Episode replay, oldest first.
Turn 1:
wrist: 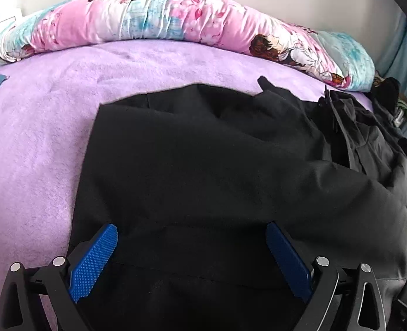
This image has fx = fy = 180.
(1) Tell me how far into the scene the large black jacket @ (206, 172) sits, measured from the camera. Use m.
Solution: 0.118 m.
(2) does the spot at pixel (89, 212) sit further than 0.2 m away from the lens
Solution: No.
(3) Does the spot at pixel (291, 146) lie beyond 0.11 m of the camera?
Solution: Yes.
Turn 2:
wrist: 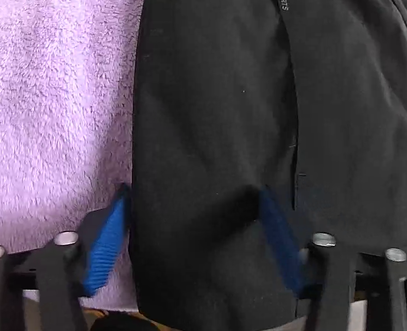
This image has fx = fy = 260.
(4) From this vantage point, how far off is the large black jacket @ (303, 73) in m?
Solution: 0.142 m.
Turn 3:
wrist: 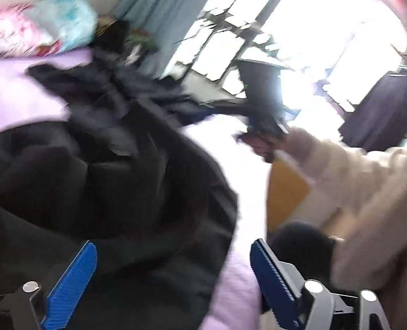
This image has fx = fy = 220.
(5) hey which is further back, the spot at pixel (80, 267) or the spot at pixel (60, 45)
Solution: The spot at pixel (60, 45).
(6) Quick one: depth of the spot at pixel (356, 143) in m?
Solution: 1.265 m.
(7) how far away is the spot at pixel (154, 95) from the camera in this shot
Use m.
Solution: 0.720 m.
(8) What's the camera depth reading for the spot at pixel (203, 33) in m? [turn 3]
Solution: 1.339 m.
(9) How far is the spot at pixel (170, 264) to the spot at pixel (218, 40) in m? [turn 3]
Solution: 1.557 m.
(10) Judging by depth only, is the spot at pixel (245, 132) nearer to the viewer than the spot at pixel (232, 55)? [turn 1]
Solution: Yes.
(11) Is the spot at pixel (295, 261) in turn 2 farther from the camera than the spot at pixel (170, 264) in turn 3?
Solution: No.
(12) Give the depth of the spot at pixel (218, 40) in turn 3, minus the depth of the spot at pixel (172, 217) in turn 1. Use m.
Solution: 1.301 m.
